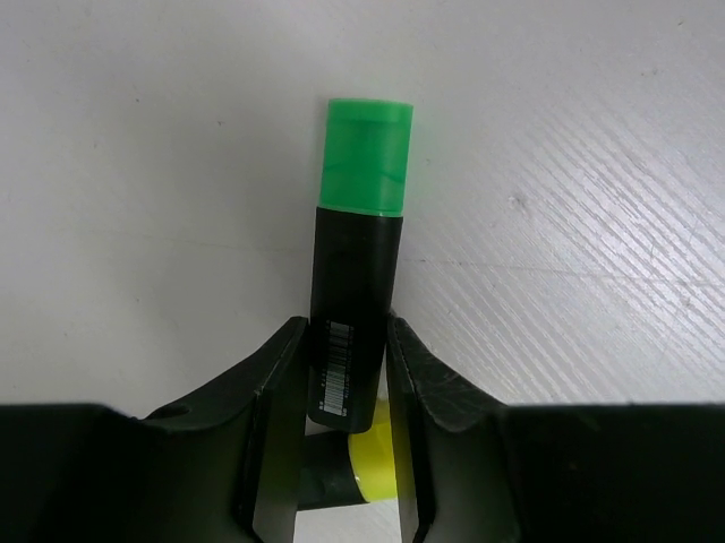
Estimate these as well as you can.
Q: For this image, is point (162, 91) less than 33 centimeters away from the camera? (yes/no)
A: Yes
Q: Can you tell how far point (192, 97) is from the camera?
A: 14.7 centimeters
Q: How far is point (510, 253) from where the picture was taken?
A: 14.2 centimeters
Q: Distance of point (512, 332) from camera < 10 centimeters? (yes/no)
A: No
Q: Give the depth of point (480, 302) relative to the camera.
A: 14.6 centimeters
